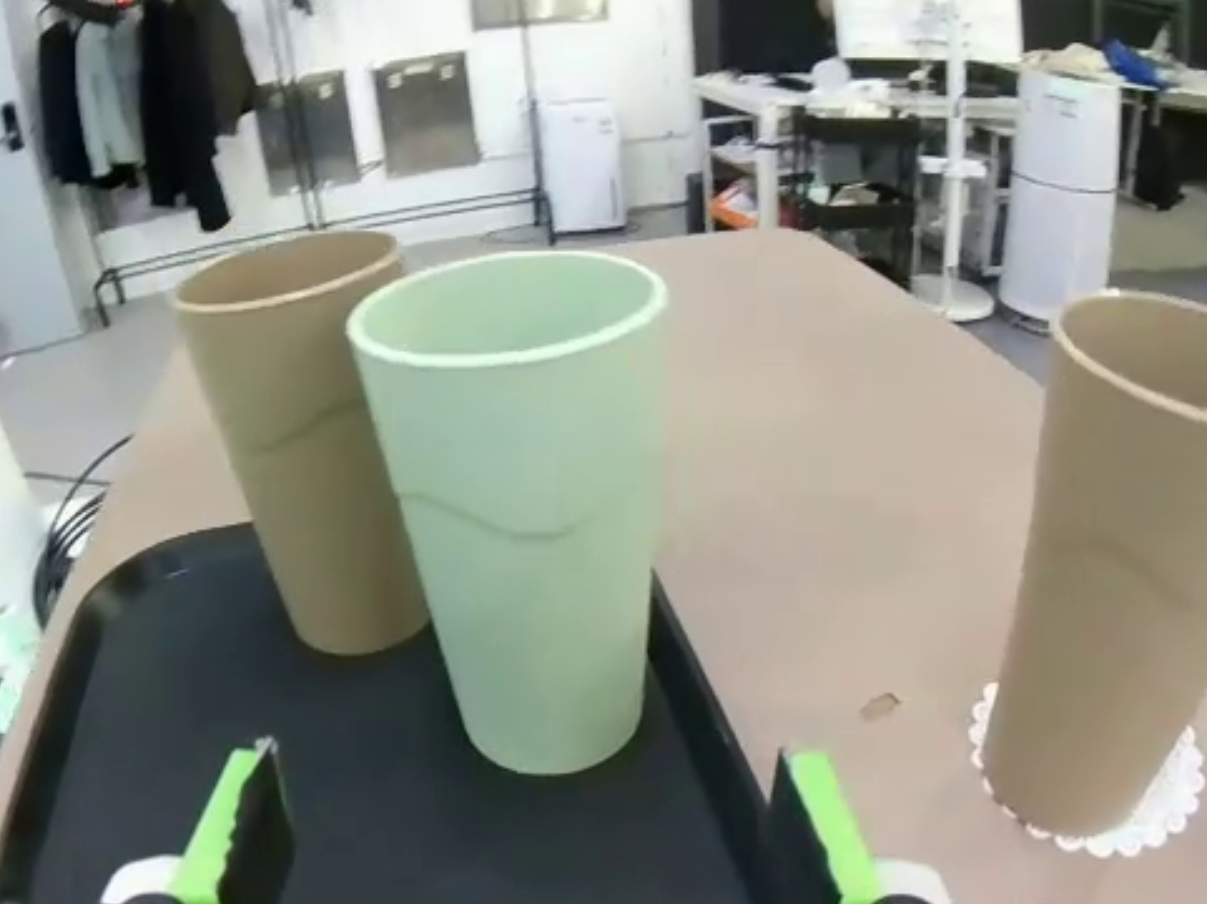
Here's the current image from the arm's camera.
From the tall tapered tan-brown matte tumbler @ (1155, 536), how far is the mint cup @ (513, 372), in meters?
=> 0.161
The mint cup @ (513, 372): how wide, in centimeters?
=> 7.3
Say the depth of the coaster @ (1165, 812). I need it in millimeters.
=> 235
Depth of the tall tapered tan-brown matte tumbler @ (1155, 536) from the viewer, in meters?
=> 0.170
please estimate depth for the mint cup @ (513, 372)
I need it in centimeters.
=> 20.6
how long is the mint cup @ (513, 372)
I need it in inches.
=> 6.7
